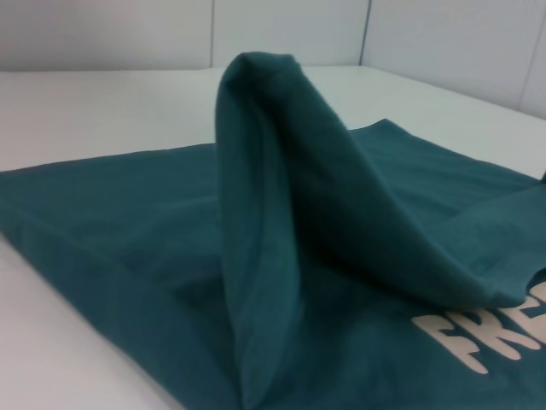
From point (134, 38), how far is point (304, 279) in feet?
2.289

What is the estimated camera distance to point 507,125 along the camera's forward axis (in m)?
0.823

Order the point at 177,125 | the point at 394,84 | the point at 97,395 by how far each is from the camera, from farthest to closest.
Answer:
the point at 394,84 → the point at 177,125 → the point at 97,395

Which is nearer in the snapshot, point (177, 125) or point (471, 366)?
point (471, 366)

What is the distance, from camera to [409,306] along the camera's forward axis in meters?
0.330

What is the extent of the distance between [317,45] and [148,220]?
0.828 m

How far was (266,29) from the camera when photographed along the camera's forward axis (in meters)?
1.035

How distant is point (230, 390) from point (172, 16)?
80.1cm

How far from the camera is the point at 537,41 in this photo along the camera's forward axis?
88.1cm

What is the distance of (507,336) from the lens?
0.316 metres

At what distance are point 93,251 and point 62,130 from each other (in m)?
0.282

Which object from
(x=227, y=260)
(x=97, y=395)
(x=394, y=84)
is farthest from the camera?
(x=394, y=84)

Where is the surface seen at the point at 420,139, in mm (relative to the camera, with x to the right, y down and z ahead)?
(197, -89, 674)

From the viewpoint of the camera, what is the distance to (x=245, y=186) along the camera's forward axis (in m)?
0.282

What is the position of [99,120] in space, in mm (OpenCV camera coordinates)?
(-204, -106, 634)

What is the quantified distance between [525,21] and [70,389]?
927mm

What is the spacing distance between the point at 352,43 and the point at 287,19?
7.76 inches

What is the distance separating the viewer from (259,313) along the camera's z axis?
275mm

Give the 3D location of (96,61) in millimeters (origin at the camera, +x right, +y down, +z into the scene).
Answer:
(-286, -246, 879)

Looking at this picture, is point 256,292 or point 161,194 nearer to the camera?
point 256,292

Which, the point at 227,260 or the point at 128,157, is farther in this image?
the point at 128,157

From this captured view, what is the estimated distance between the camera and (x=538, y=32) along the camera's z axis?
0.877 meters

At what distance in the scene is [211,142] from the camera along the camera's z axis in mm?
604
